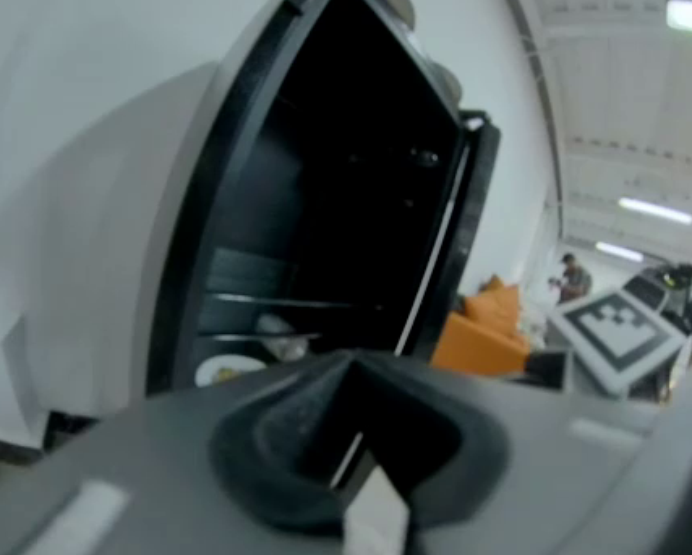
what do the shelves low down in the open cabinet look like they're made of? they look like glass or clear plastic with a shiny front edge.
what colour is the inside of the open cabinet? black
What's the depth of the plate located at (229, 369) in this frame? 415 mm from the camera.
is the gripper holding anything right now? nothing that i can see
